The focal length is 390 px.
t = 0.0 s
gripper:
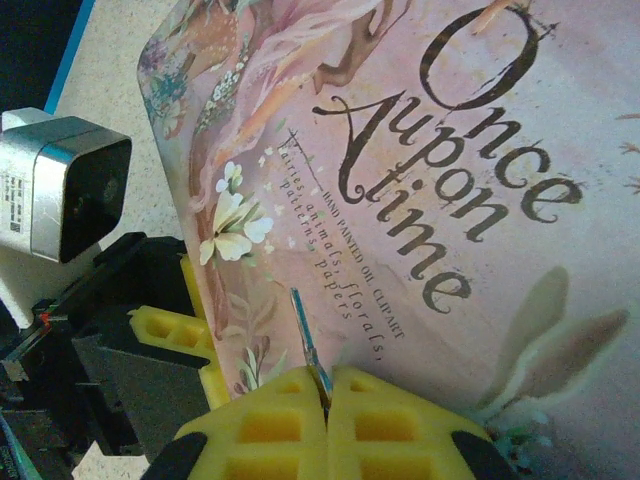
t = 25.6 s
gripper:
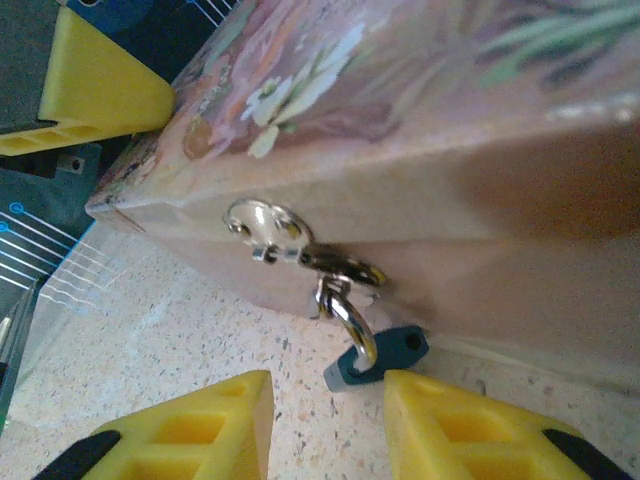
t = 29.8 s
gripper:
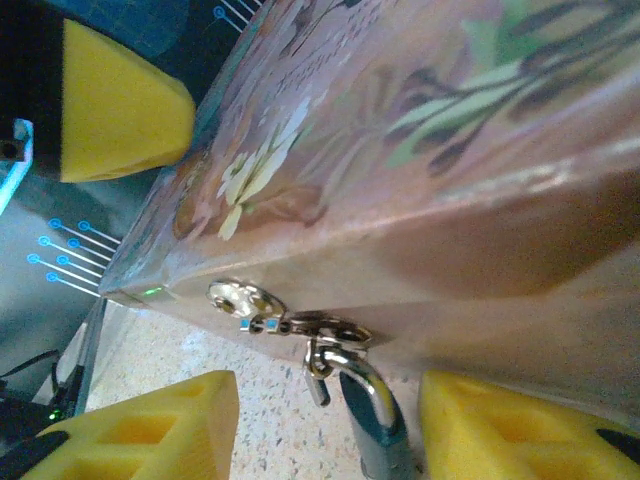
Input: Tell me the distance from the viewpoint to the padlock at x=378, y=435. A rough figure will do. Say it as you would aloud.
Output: eighty-eight millimetres
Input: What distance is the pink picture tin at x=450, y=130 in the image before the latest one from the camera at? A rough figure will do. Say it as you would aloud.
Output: forty millimetres
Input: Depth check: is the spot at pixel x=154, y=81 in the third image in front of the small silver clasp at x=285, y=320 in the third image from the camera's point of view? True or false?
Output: false
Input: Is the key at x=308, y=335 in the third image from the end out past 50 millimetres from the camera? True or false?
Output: true
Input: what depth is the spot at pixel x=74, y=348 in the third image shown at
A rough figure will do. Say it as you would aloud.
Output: six hundred seventy-four millimetres
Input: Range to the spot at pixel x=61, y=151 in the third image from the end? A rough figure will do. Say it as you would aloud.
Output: one hundred fifteen millimetres
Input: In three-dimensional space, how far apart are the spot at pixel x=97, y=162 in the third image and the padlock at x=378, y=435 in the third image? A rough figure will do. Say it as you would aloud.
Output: one hundred thirty-one millimetres
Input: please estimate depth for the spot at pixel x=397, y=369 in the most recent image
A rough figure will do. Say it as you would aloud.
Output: one hundred seventeen millimetres
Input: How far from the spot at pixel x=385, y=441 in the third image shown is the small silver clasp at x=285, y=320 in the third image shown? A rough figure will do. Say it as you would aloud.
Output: thirty-five millimetres
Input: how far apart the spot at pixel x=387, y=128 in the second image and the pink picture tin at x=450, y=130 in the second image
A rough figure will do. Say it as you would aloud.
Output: ten millimetres
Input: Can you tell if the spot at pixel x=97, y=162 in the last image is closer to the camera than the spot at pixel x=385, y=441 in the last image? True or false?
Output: false
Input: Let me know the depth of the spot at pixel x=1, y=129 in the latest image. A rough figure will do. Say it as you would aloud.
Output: one hundred fifty-one millimetres
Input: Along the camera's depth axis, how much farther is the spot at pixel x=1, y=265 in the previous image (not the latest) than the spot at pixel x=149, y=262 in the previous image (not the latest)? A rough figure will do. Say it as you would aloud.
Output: two hundred eighty-seven millimetres
